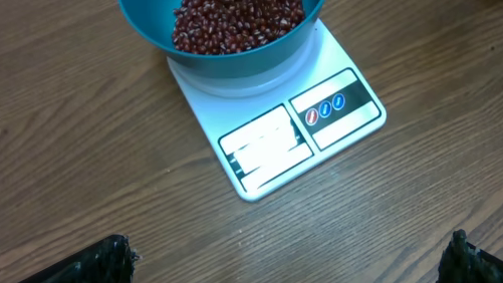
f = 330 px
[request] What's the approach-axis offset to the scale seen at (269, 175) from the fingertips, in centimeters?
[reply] 16.8 centimeters ahead.
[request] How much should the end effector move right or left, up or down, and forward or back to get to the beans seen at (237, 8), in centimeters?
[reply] Shift 4.9 centimeters to the left, 4.9 centimeters up and 24.5 centimeters forward.
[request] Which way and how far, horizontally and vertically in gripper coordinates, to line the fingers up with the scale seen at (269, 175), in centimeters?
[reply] The sideways and vertical offset from the gripper's axis to the scale seen at (269, 175) is 1.8 centimeters to the left and 7.9 centimeters down.
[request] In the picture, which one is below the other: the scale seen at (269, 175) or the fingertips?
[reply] In the picture, the fingertips are below the scale seen at (269, 175).
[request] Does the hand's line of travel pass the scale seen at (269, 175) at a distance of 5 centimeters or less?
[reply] no
